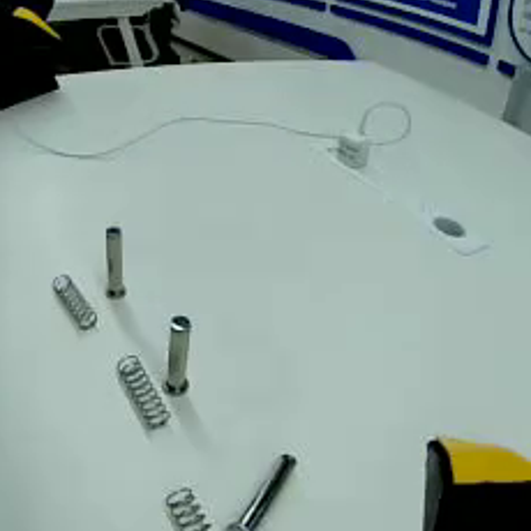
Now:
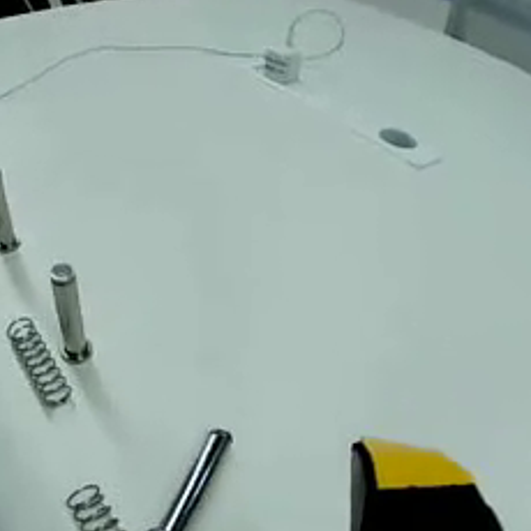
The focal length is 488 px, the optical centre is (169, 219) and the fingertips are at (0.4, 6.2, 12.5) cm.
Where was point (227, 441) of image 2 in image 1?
[292, 463]
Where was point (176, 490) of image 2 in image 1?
[251, 497]
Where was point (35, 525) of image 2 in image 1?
[136, 517]
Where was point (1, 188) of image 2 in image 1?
[119, 242]
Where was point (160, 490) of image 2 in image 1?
[238, 496]
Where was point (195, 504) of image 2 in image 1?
[265, 508]
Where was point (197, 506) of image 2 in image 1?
[266, 510]
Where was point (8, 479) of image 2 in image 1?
[112, 482]
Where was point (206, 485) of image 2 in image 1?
[274, 495]
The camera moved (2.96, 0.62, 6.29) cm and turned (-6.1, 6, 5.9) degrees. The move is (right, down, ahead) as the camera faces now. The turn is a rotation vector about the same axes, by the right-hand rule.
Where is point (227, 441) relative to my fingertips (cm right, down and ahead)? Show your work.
Same point in image 1: (292, 463)
Lens distortion: too large to triangulate
Depth: about 19.7 cm
Right of the camera: about 2.5 cm
Down from the camera: about 9.7 cm
From the fingertips = (right, down, depth) - fingertips = (2.5, 9.7, 19.7) - (0.4, 6.2, 12.5) = (2.1, 3.5, 7.2) cm
Between the fingers? no
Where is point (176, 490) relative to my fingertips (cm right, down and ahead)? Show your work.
Same point in image 1: (251, 497)
Lens distortion: too large to triangulate
Depth: about 18.4 cm
Right of the camera: about 0.3 cm
Down from the camera: about 11.5 cm
From the fingertips = (right, down, depth) - fingertips = (0.3, 11.5, 18.4) - (0.4, 6.2, 12.5) = (-0.1, 5.3, 5.9) cm
Between the fingers? no
